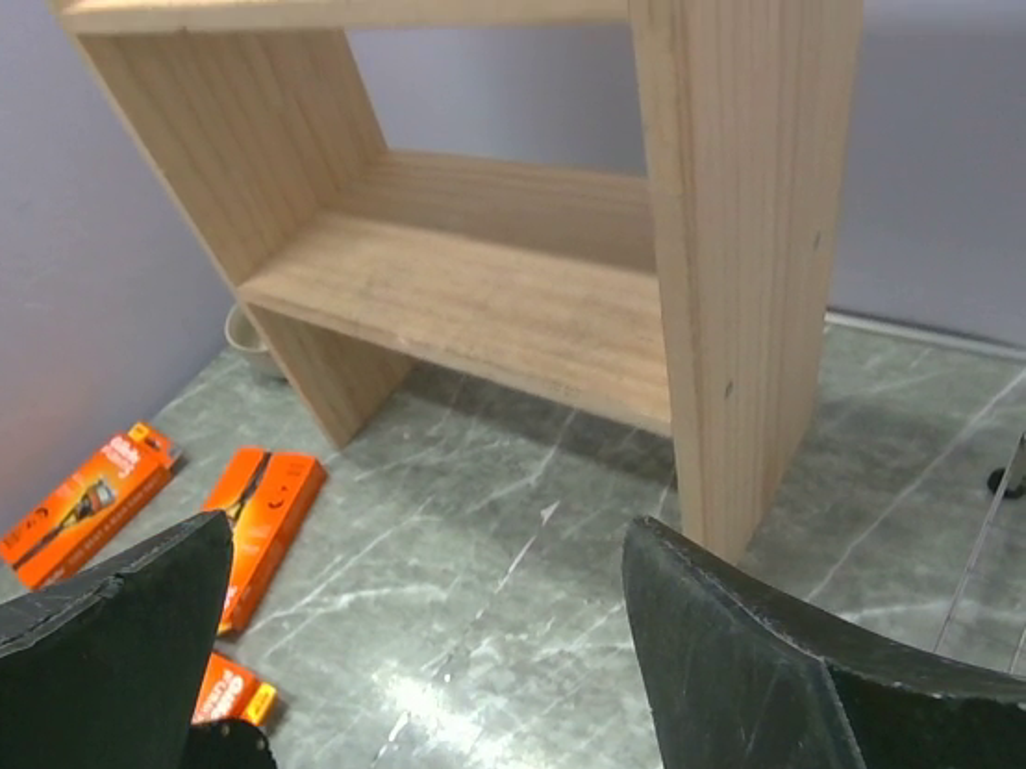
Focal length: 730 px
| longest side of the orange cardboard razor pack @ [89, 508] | 20.0 centimetres |
